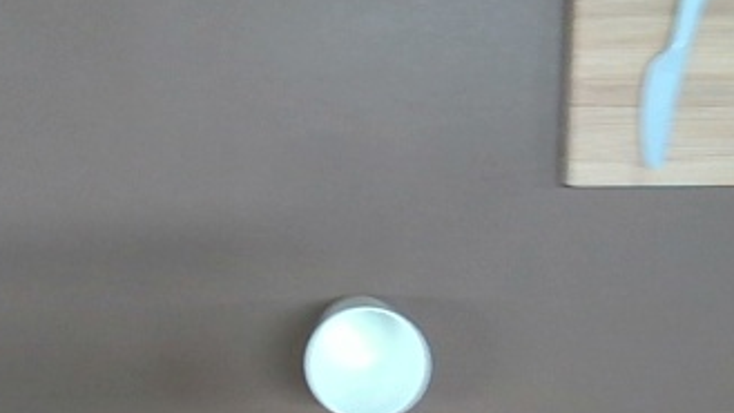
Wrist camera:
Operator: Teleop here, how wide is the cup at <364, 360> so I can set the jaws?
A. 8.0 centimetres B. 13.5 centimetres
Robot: A
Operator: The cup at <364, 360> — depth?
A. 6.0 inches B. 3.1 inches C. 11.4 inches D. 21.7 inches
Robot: D
